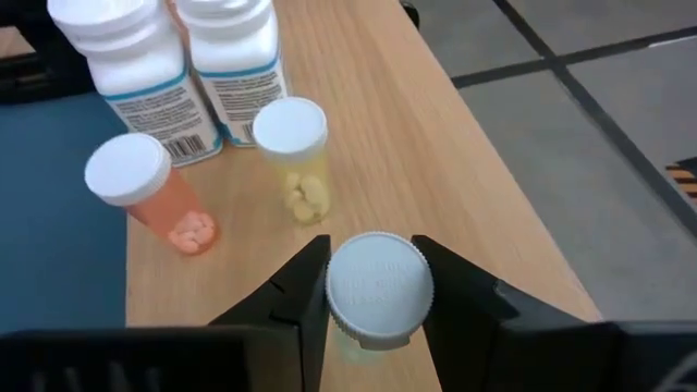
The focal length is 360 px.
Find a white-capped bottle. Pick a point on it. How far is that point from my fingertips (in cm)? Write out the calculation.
Where the fingertips would meet: pixel (380, 254), depth ≈ 10.9 cm
White-capped bottle: pixel (377, 289), depth ≈ 8.5 cm
Forward = object depth − fingertip depth = 8.5 − 10.9 = -2.4 cm
Right of the fingertips ≈ -0.3 cm
Down from the fingertips ≈ 0.4 cm
Straight-line distance = √(forward² + right² + down²) = √((-2.4)² + (-0.3)² + 0.4²) = 2.5 cm
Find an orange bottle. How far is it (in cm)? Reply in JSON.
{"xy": [153, 196], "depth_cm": 12.2}
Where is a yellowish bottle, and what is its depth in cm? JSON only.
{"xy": [294, 152], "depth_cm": 12.3}
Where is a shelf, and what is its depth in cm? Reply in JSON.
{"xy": [414, 142], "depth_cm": 19.5}
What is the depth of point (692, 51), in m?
1.595
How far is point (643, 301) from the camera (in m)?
1.056
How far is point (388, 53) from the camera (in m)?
0.233
